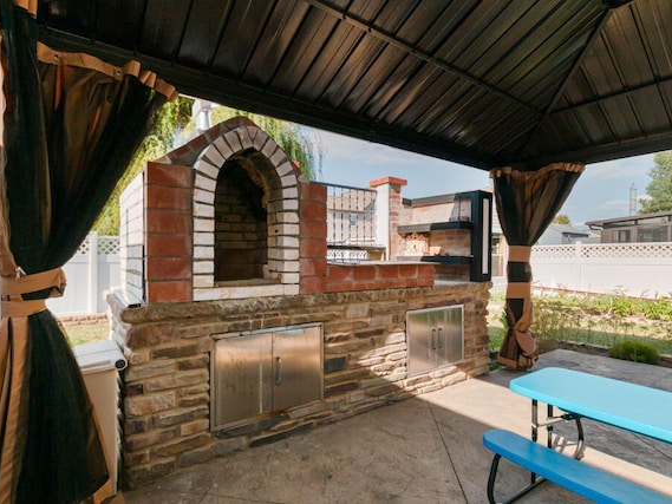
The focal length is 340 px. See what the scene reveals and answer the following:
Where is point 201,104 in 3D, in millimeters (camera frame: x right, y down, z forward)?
(-1563, -1712, 3944)

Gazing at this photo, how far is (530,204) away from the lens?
4.20 m

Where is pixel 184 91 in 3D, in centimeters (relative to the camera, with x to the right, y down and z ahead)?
(-106, -113, 239)

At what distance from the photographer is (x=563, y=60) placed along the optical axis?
3.03m

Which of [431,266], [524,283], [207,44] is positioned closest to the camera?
[207,44]

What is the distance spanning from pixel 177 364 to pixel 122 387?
0.34 m

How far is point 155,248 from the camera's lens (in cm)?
213

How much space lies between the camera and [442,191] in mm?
4859

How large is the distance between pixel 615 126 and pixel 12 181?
193 inches

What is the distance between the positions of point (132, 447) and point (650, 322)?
8.84 metres

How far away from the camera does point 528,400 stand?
11.3ft

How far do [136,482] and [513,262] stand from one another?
13.9 feet

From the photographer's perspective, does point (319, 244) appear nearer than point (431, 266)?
Yes

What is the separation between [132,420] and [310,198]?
190 cm

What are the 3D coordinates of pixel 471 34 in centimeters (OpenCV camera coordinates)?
(98, -157, 248)

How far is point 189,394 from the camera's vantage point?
227 centimetres

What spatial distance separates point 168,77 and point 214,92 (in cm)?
31

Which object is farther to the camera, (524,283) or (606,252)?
(606,252)

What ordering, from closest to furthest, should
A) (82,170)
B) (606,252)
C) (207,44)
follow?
(82,170), (207,44), (606,252)

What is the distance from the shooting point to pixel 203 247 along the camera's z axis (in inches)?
90.9

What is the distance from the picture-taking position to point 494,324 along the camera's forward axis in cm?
732

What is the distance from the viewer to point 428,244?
15.9ft

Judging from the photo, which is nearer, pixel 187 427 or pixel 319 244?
pixel 187 427
